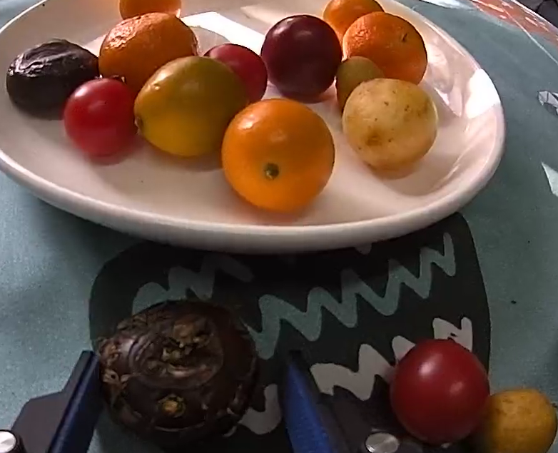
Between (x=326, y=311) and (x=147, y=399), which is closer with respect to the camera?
(x=147, y=399)

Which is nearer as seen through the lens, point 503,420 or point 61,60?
point 503,420

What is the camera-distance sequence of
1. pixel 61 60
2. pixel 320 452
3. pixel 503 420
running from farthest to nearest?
pixel 61 60 → pixel 503 420 → pixel 320 452

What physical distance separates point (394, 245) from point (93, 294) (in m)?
0.109

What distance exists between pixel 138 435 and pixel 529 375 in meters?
0.136

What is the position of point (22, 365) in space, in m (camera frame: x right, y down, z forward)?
(-0.076, 0.042, 0.111)

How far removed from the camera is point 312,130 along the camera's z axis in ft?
0.459

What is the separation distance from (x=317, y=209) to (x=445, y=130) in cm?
8.8

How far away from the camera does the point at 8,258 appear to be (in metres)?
0.132

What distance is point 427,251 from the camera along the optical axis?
165 mm

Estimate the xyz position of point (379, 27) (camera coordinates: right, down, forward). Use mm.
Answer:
(53, -98, 199)

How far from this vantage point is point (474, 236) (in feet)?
0.567

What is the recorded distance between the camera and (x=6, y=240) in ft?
0.452

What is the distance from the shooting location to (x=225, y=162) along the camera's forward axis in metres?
0.138

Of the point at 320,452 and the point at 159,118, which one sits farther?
the point at 159,118

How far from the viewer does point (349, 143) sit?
0.174 m

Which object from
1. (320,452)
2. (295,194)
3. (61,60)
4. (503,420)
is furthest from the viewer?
(61,60)

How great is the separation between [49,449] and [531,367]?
0.516ft

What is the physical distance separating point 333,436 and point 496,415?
5.9cm

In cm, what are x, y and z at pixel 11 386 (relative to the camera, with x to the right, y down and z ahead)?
(-7.8, 4.8, 10.6)

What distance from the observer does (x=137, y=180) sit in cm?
15.8

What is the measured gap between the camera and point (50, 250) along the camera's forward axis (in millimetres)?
138

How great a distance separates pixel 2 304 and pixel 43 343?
21 mm
